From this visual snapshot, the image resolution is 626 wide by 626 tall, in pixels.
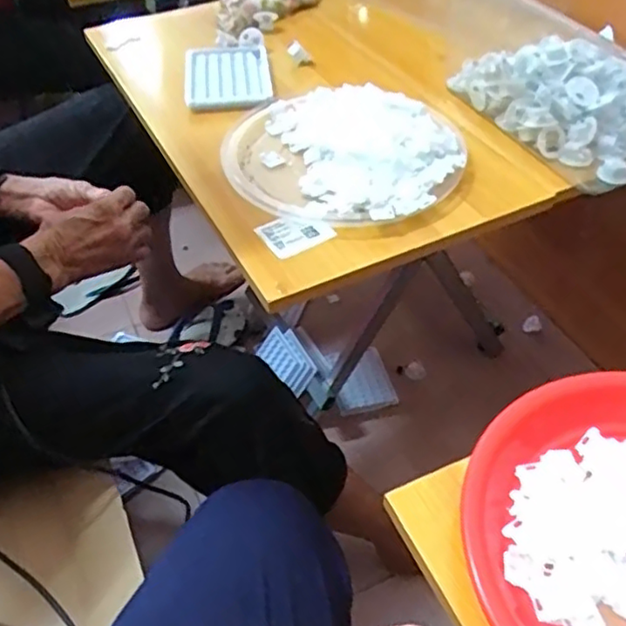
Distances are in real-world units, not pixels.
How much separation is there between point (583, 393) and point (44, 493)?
0.495 metres

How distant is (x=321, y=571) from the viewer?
52.4cm

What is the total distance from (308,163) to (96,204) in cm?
21.9

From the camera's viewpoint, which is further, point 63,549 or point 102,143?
point 102,143

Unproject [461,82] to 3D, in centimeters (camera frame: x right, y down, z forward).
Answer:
(16.7, -25.9, 73.2)

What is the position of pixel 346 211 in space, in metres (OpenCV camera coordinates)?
(0.030, -0.091, 0.582)

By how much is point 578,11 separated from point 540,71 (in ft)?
0.729

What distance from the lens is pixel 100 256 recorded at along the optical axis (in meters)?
0.645

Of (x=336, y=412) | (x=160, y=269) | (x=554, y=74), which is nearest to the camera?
(x=554, y=74)

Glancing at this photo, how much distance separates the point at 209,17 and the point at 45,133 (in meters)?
0.384

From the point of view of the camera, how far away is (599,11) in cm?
83.6

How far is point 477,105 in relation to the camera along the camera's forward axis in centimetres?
72.6

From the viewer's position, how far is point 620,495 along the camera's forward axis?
0.389 m

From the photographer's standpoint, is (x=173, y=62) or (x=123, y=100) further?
(x=173, y=62)

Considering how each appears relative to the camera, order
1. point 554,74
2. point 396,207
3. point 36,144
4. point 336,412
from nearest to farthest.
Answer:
point 396,207
point 554,74
point 36,144
point 336,412

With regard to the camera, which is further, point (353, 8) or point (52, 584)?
point (353, 8)

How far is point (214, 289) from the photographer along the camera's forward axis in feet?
4.074

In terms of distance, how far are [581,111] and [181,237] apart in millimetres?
891

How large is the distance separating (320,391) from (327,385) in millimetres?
25

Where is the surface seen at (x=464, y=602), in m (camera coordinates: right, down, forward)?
(0.084, 0.162, 0.363)

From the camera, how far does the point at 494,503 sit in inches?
15.33

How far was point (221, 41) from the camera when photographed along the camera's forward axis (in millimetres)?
867

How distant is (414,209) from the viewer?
59.0cm
